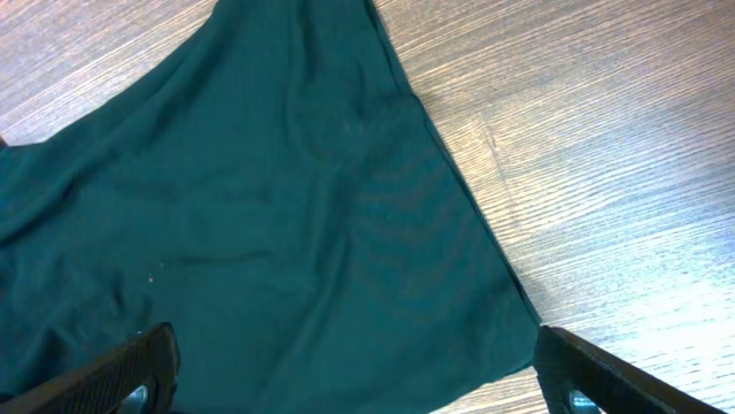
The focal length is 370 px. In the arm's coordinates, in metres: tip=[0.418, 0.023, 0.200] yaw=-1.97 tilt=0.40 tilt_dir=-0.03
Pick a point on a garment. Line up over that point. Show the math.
Garment: pixel (246, 208)
Spot straight below the gripper: (403, 234)
Gap right in the image ~ -0.136 m
Gap up in the image ~ 0.018 m
Image right, in the arm's axes = (cos(yaw), sin(yaw)) = (cos(-1.97), sin(-1.97)) = (-0.389, -0.921)
Image up, in the arm's axes = (-sin(yaw), cos(yaw)) = (0.921, -0.389)
Move = gap right * image right + gap up * image up = -0.136 * (-0.389, -0.921) + 0.018 * (0.921, -0.389) = (0.069, 0.118) m
Goal = tip + move = (0.418, 0.023) + (0.069, 0.118) = (0.487, 0.141) m
Distance to move = sqrt(0.069**2 + 0.118**2) = 0.137 m
Lined up to begin with (within 0.02 m)? 0.137 >= 0.02, so no
